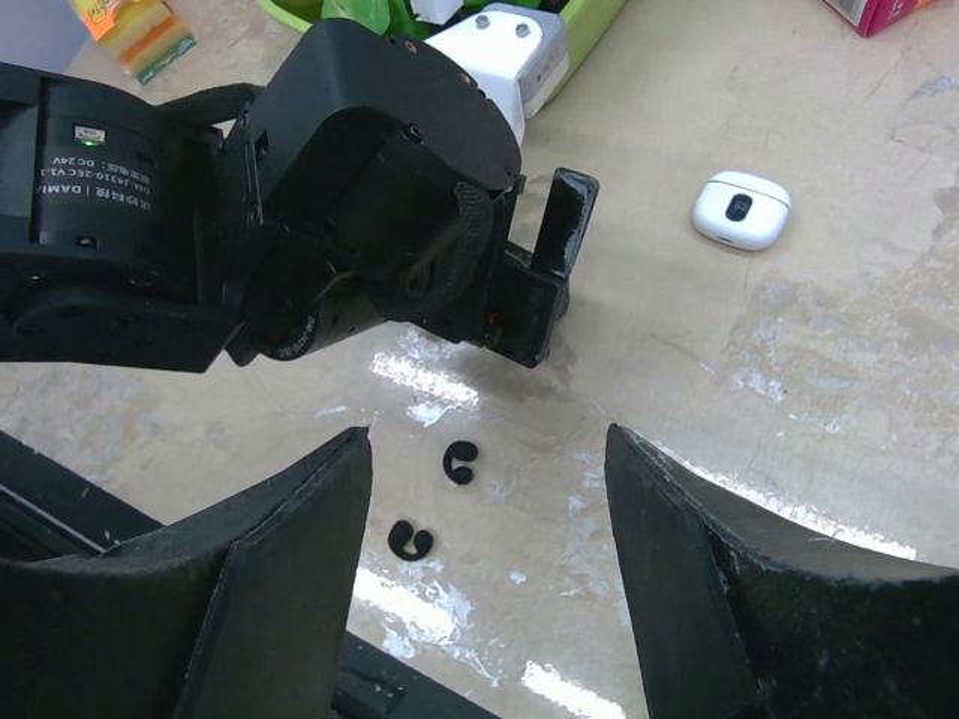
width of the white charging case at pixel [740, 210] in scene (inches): 2
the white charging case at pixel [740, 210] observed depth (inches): 14
